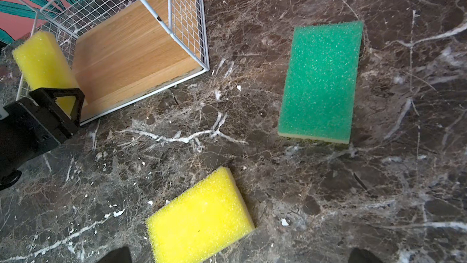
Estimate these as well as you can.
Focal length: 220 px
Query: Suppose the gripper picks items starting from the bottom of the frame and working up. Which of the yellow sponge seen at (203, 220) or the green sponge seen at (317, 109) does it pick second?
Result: the green sponge
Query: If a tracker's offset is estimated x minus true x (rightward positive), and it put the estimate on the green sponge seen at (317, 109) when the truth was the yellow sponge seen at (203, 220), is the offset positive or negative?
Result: positive
